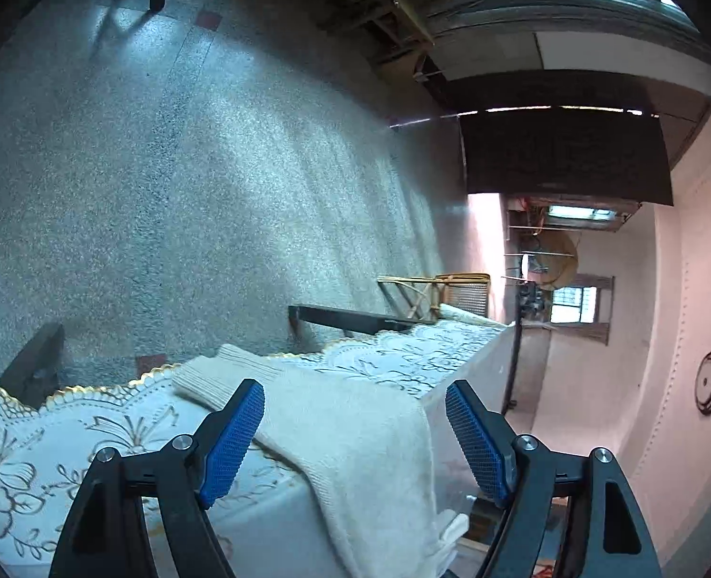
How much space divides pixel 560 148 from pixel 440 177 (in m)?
1.363

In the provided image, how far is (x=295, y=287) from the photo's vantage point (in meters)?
1.004

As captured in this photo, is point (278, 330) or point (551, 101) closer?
point (278, 330)

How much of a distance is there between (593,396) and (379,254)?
614.8cm

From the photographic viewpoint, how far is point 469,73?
71.61 inches

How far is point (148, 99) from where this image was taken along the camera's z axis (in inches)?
21.46

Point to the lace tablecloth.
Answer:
[69, 438]

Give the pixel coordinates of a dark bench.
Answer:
[354, 317]

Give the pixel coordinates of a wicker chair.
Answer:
(449, 290)

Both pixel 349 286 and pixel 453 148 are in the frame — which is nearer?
pixel 349 286

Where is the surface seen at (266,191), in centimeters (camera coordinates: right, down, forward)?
(-29.4, -32.6, 90.4)

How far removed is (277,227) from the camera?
0.946m

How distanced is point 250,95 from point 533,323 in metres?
6.790

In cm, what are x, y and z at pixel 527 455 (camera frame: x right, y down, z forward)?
(4.6, 4.4, 5.9)

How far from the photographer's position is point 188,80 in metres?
0.629

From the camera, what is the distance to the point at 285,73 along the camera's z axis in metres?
0.924

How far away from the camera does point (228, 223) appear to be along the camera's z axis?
31.53 inches

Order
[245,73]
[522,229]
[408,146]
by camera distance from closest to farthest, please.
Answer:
[245,73]
[408,146]
[522,229]

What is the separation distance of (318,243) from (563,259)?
591.4 cm

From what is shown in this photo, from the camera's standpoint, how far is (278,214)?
947 millimetres
